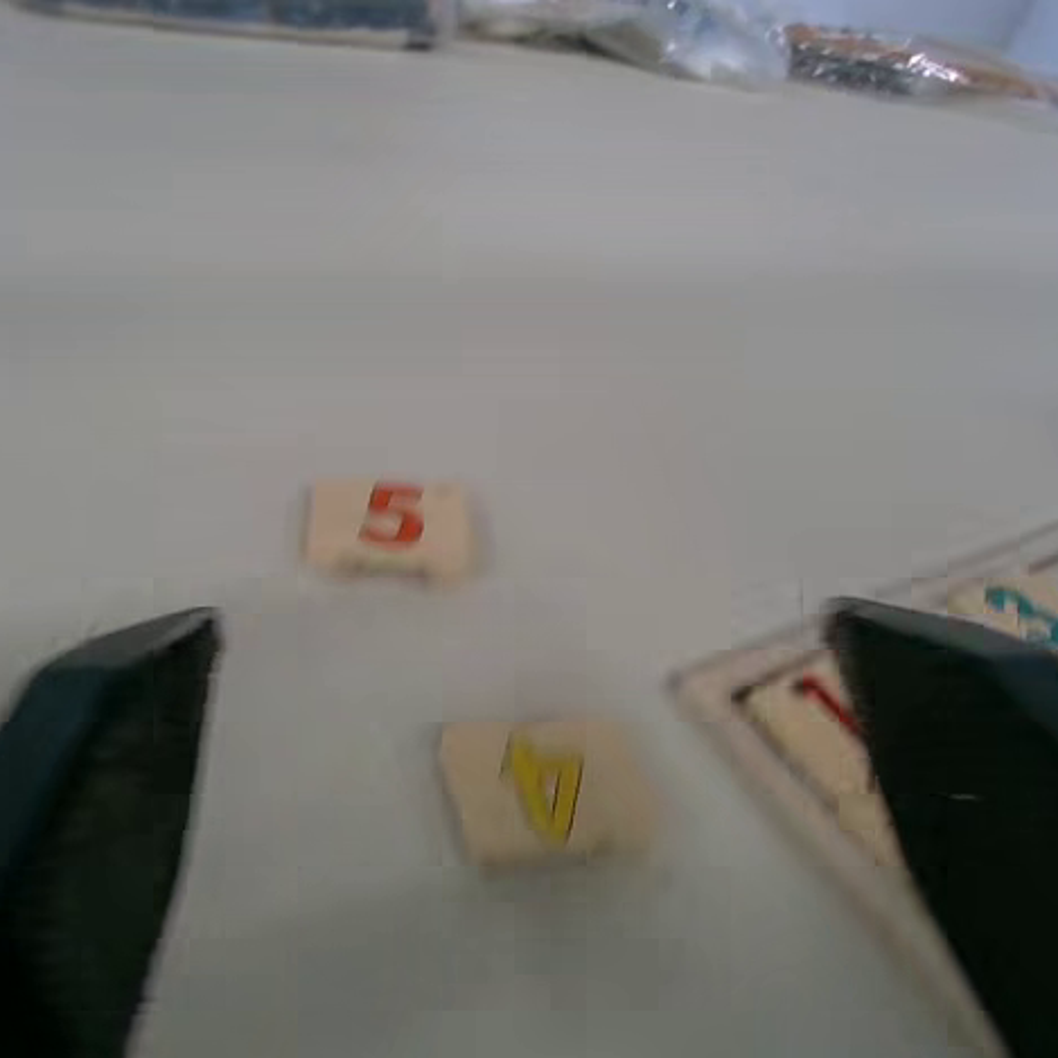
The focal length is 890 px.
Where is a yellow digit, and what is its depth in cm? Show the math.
Pixel: (549, 779)
Edge pixels: (514, 785), (576, 799)
Size in pixels = sqrt((576 - 514)^2 + (799 - 785)^2) = 64 px
True size: about 1.1 cm
Distance = focal length * true size / size in pixels = 890 * 1.1 / 64 = 15.3 cm
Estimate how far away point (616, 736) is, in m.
0.169
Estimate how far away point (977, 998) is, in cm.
7.5
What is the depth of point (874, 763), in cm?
9.2
